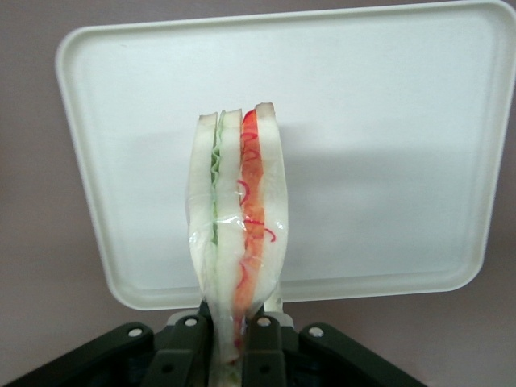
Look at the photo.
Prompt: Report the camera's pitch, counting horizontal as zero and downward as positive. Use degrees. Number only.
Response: 73

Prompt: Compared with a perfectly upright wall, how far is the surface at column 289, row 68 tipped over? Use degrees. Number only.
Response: 89

